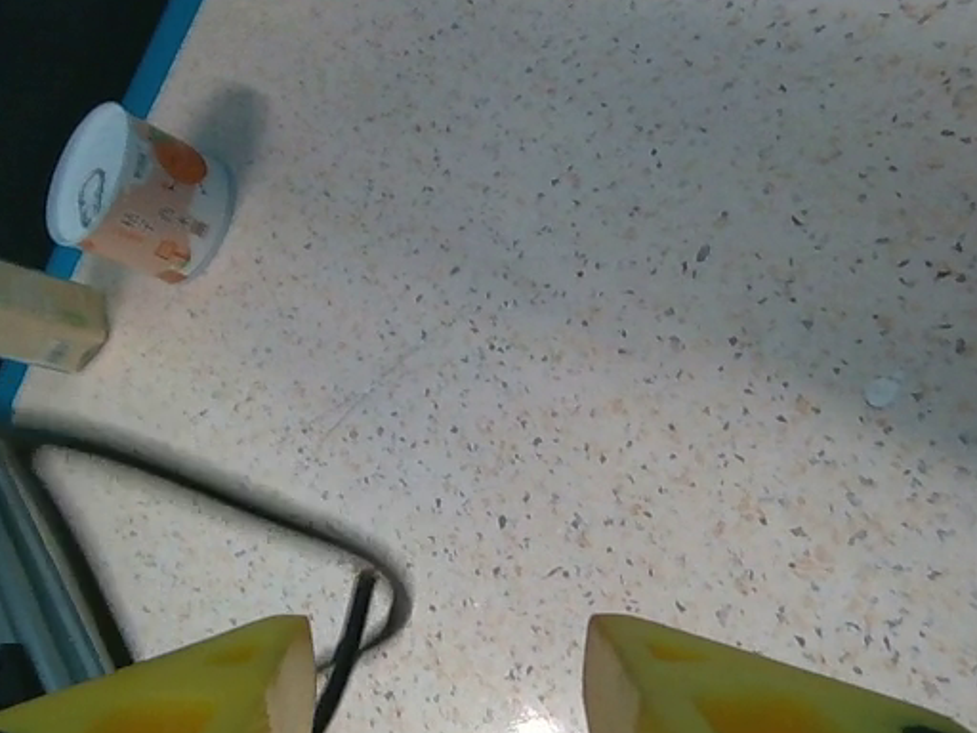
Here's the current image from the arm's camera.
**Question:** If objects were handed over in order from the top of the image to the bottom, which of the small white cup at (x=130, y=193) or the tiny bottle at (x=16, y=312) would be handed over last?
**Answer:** the tiny bottle

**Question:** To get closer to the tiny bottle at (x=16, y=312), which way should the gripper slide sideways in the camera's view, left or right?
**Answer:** left

